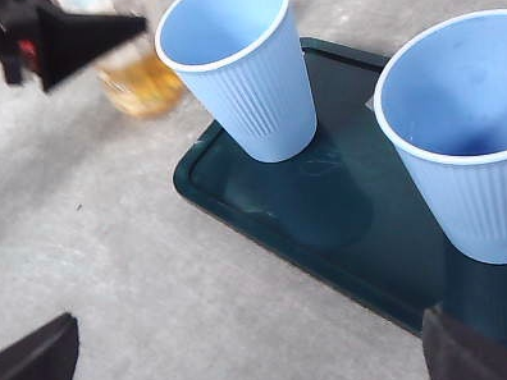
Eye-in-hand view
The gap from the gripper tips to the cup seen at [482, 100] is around 21.6cm.
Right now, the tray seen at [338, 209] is 24.1cm from the gripper tips.
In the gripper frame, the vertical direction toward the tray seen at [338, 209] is down.
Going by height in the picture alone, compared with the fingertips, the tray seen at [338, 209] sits higher.
